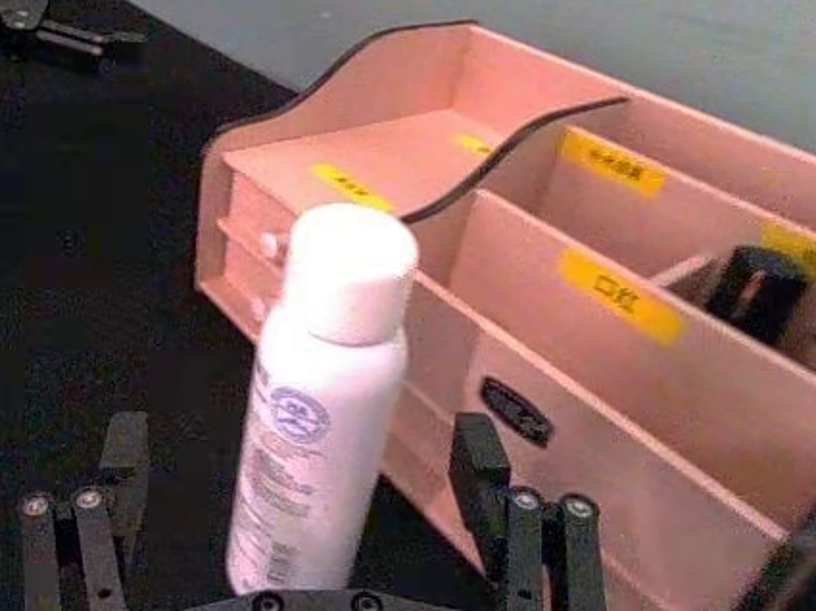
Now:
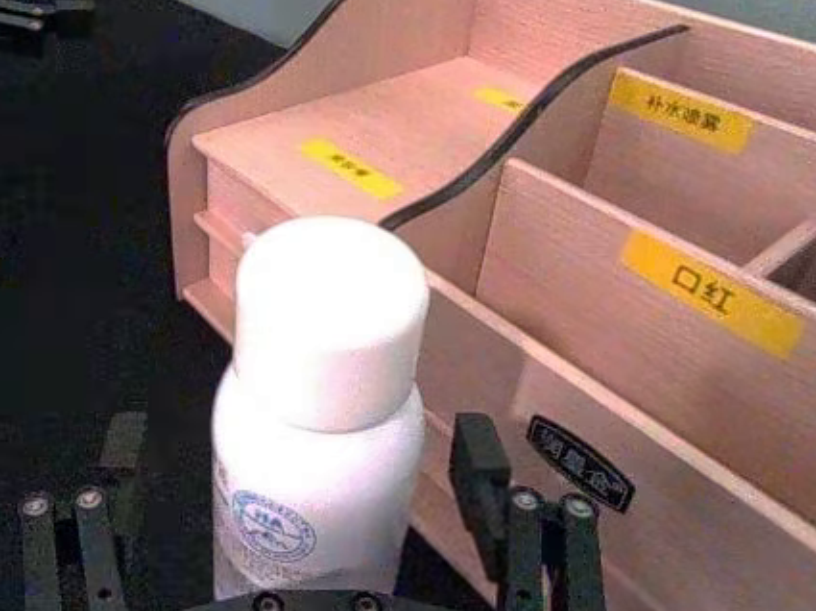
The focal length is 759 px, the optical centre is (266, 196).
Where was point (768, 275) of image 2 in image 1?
[666, 287]
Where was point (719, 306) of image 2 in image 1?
[627, 306]
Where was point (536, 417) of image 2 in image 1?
[487, 378]
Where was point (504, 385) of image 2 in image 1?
[464, 352]
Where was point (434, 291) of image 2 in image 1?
[416, 281]
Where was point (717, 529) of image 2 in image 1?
[607, 450]
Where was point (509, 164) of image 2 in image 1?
[479, 193]
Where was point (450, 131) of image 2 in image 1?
[433, 167]
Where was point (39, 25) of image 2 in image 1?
[99, 52]
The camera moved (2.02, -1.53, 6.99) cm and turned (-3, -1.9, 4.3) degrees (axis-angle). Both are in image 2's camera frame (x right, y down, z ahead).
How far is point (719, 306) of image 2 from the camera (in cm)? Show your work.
Same point in image 1: (627, 306)
Lens distortion: small
With the camera's turn undone = (627, 306) rotated by (3, 1.9, -4.3) degrees = (662, 239)
Parallax in y = 239 - 306 = -67 px
Pixels from centre = 239 - 196 = 43 px
Depth = (focal length × move down - pixels from centre × move ahead) / parallax = (759 × (-1.53) - 43 × 6.99) / (-67) = (-1161.27 - 300.57) / (-67) = -1461.84 / (-67) = 21.8 cm
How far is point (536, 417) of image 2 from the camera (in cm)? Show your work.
Same point in image 1: (487, 378)
Lens distortion: small
With the camera's turn undone = (487, 378) rotated by (3, 1.9, -4.3) degrees = (524, 320)
Parallax in y = 320 - 417 = -97 px
Pixels from centre = 320 - 196 = 124 px
Depth = (focal length × move down - pixels from centre × move ahead) / parallax = (759 × (-1.53) - 124 × 6.99) / (-97) = (-1161.27 - 866.76) / (-97) = -2028.03 / (-97) = 20.9 cm
